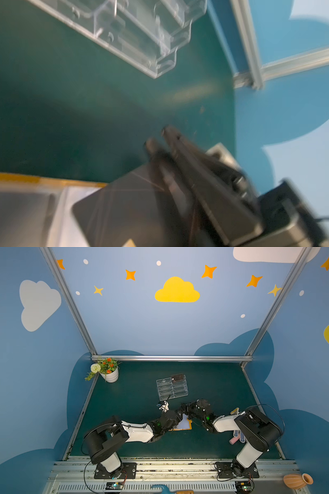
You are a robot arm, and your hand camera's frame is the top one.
The scene depth at point [174, 82] is 29.6 centimetres.
Point [174, 82] and point [234, 4] sit about 29.0 centimetres from each other.
The distance between the lens and point [234, 4] is 44.7 centimetres.
Point [104, 65] sits 17.7 centimetres from the camera.
